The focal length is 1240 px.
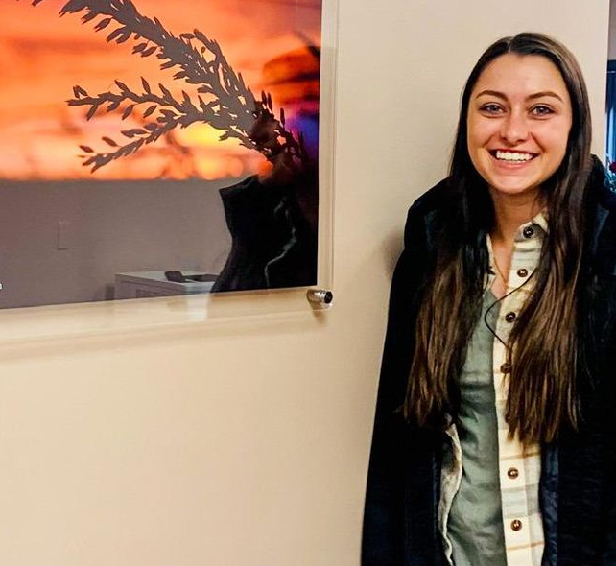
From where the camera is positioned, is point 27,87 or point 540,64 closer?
point 27,87

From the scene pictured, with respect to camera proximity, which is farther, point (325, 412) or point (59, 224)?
point (325, 412)

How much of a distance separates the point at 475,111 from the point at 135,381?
2.00 feet

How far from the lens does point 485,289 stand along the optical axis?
5.64ft

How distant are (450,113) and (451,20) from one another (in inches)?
5.5

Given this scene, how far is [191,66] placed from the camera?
1498 mm

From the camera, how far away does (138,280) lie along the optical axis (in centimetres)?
147

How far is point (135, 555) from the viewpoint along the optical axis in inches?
58.9

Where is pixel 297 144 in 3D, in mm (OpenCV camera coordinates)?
(-13, -184, 1647)

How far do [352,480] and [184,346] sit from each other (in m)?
0.39

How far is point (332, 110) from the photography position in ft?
5.54

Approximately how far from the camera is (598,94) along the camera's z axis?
84.7 inches

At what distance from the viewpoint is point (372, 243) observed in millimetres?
1806

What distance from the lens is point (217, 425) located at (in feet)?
5.20

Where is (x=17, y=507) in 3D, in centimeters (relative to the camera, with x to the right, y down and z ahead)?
(-32, 25, 136)

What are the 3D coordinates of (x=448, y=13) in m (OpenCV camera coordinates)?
(0.21, -0.40, 1.86)

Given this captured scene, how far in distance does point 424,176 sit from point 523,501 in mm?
513

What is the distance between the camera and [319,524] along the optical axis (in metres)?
1.75

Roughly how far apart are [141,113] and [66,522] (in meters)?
0.48

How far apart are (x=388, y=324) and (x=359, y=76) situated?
362 mm
